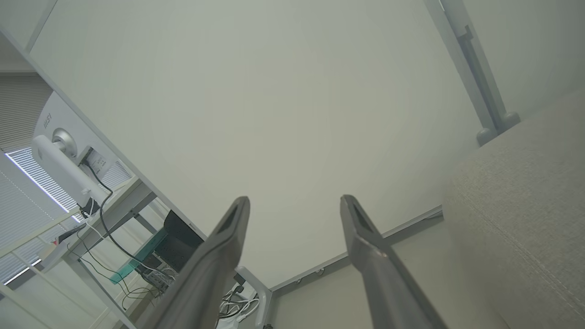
what is distance of the spot at (x=279, y=32) to the camera
Measure in centimeters. Number only.
56.8
How much farther from the viewer is the spot at (x=425, y=204) than the spot at (x=216, y=37)? Measure in centimeters. Number only.
14.5
Estimate the camera's range to the spot at (x=61, y=175). Measure in centimeters. Number only.
99.9
